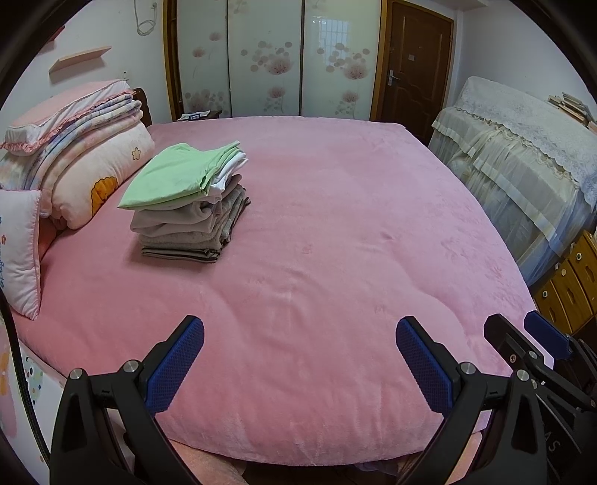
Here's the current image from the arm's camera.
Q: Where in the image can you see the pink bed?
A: 317,261
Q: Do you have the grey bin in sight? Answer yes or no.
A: No.
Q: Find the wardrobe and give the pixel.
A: 269,60
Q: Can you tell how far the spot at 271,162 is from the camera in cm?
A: 84.7
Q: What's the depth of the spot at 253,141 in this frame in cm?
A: 103.6
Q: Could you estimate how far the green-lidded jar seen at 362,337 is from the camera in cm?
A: Not in the image.
